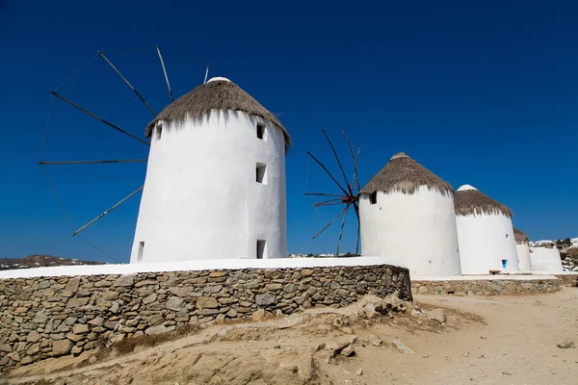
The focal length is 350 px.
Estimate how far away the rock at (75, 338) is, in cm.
731.6
